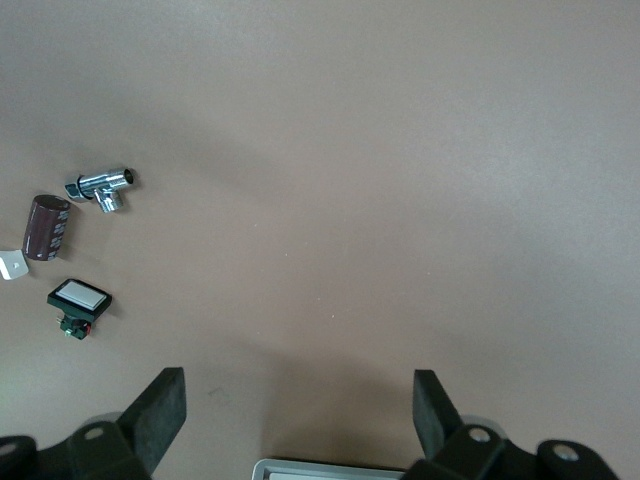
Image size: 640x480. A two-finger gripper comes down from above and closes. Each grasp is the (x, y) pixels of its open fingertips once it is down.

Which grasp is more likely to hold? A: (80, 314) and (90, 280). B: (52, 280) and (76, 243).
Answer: A

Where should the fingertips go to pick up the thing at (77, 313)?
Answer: [[44, 283], [125, 310]]

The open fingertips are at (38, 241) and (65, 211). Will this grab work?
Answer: No

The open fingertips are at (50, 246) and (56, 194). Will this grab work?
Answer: No

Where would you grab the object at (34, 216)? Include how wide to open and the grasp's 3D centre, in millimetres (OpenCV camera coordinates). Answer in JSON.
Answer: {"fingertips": [[45, 263], [60, 187]], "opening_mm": 88, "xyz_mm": [-274, -18, 389]}

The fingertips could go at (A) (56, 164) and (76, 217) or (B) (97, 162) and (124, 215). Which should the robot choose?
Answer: B

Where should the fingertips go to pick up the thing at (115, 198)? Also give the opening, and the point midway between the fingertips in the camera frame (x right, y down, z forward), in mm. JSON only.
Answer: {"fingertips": [[95, 161], [117, 219]], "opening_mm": 59, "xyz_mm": [-211, -52, 375]}

